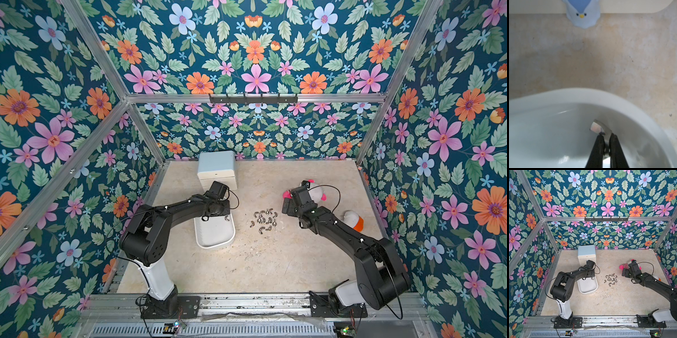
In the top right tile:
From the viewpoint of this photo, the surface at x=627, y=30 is 104 mm away.
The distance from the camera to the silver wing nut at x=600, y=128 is 97 mm.
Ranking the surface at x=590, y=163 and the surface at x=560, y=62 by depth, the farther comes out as the surface at x=560, y=62.
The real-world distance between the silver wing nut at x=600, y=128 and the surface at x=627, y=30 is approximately 102 mm.
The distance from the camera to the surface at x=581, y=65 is 109 mm.
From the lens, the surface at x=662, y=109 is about 100 mm away.
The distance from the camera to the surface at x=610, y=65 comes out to 106 mm.
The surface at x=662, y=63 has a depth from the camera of 100 mm.
